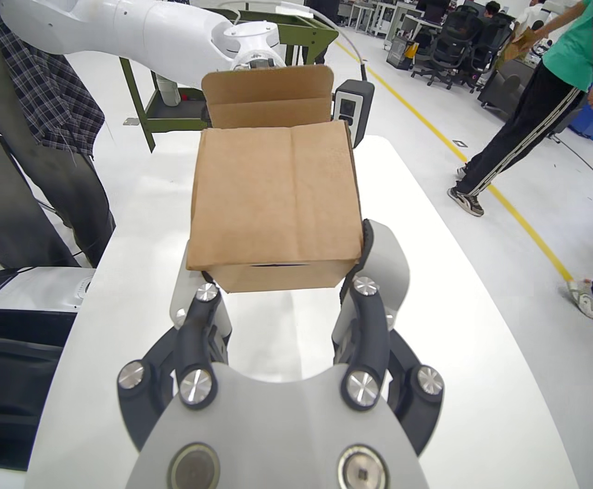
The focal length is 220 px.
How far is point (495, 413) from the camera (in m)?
0.233
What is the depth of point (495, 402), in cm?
24.1
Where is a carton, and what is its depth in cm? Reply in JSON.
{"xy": [275, 203], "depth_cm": 9.5}
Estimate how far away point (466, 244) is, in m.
1.415
